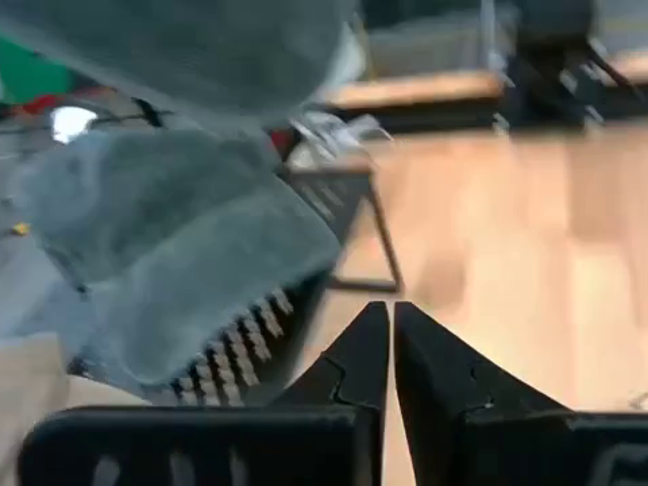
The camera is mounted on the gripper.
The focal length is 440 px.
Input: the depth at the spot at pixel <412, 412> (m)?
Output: 0.086 m.
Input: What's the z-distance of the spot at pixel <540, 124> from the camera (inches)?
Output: 21.5 in.
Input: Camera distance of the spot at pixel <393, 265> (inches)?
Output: 16.5 in.
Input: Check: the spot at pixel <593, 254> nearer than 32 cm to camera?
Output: Nope.
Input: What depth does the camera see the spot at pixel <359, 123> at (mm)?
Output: 657 mm.
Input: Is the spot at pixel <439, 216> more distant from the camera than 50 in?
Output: Nope.
